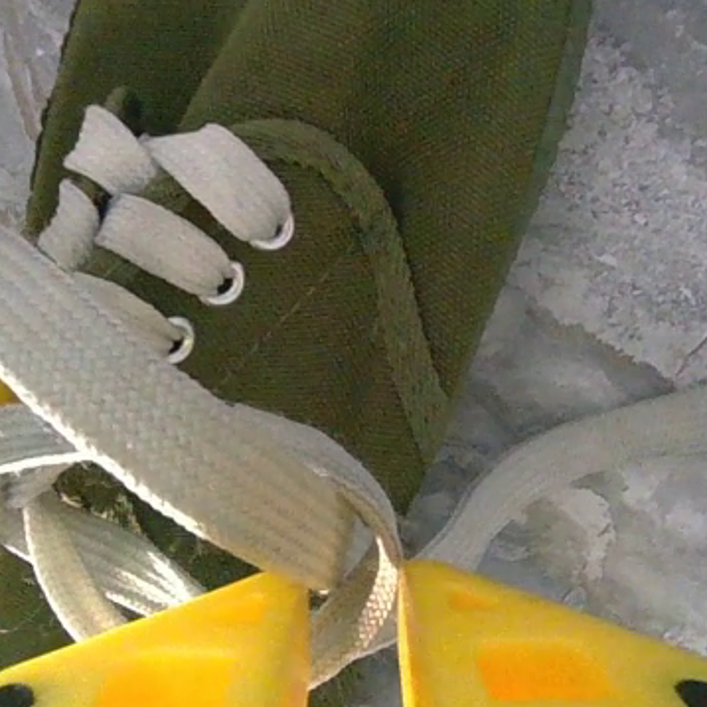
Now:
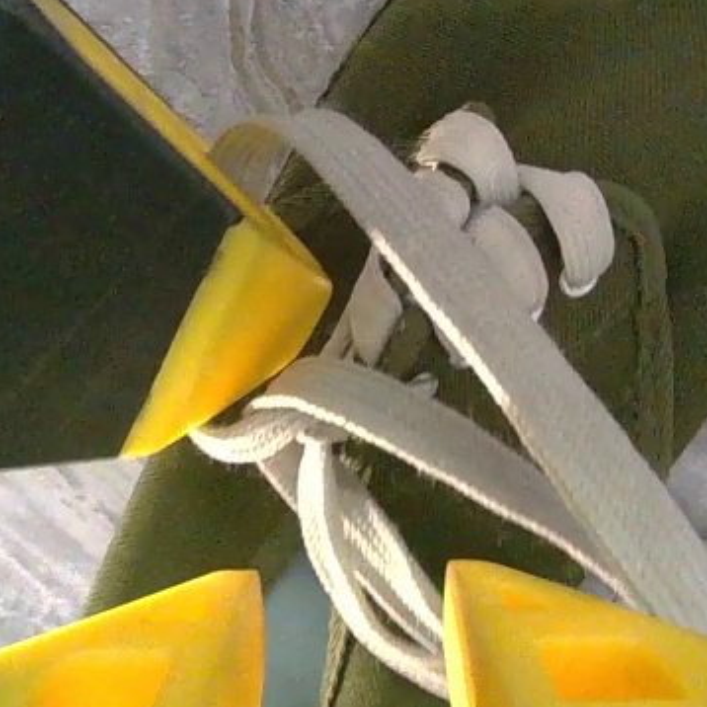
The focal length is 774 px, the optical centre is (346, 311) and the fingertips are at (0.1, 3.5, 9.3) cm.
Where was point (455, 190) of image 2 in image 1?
[74, 201]
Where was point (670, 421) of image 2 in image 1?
[421, 338]
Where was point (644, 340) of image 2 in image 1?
[376, 264]
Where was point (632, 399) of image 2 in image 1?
[379, 330]
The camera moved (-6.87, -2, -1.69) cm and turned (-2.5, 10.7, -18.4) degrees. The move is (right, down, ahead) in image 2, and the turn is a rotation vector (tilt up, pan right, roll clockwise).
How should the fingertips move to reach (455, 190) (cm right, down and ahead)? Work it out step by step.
In image 1: (74, 201)
Lens distortion: small
With the camera's turn undone = (74, 201) rotated by (2.5, -10.7, 18.4) degrees = (-42, 43)
Disparity in x = -42 - 455 = -497 px
Pixels from centre = -42 - 346 = -388 px
Depth = (focal length * move right - pixels from centre * move ahead) / disparity = (774 * (-6.87) - (-388) * (-1.69)) / (-497) = (-5317.38 - 655.72) / (-497) = -5973.1 / (-497) = 12.0 cm
Right of the camera = (x - centre x) * depth / focal length = (455 - 346) * 12.0 / 774 = 1.7 cm
Down from the camera = (y - centre y) * depth / focal length = (190 - 311) * 12.0 / 774 = -1.9 cm
From the fingertips = (right, down, depth) - fingertips = (1.7, -1.9, 12.0) - (0.1, 3.5, 9.3) = (1.6, -5.4, 2.7) cm
Between the fingers? no
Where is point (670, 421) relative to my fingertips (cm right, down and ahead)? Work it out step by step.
In image 1: (421, 338)
Lens distortion: small
With the camera's turn undone = (421, 338) rotated by (2.5, -10.7, 18.4) degrees = (272, 304)
Disparity in x = 272 - 670 = -398 px
Pixels from centre = 272 - 346 = -74 px
Depth = (focal length * move right - pixels from centre * move ahead) / disparity = (774 * (-6.87) - (-74) * (-1.69)) / (-398) = (-5317.38 - 125.06) / (-398) = -5442.44 / (-398) = 13.7 cm
Right of the camera = (x - centre x) * depth / focal length = (670 - 346) * 13.7 / 774 = 5.7 cm
Down from the camera = (y - centre y) * depth / focal length = (421 - 311) * 13.7 / 774 = 1.9 cm
From the fingertips = (right, down, depth) - fingertips = (5.7, 1.9, 13.7) - (0.1, 3.5, 9.3) = (5.6, -1.6, 4.4) cm
Between the fingers? no
